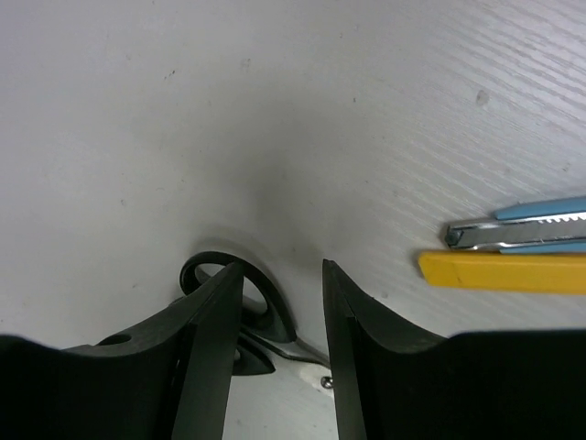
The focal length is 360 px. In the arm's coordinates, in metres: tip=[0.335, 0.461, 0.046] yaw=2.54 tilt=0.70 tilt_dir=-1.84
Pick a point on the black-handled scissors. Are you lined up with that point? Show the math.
Black-handled scissors: pixel (269, 329)
Spot straight below the gripper: (291, 258)
Offset right in the image ~ -0.010 m
Offset up in the image ~ -0.035 m
Image right, in the arm's axes = (cos(yaw), sin(yaw)) = (cos(2.54), sin(2.54)) = (-0.824, 0.566)
Image up, in the arm's axes = (-sin(yaw), cos(yaw)) = (-0.566, -0.824)
Move = offset right * image right + offset up * image up = -0.010 * (-0.824, 0.566) + (-0.035) * (-0.566, -0.824) = (0.028, 0.023) m
Target = tip + move = (0.335, 0.461) + (0.028, 0.023) = (0.363, 0.484) m
Distance to move = sqrt(0.028**2 + 0.023**2) = 0.036 m
Lined up (within 0.02 m)? 0.036 >= 0.02, so no
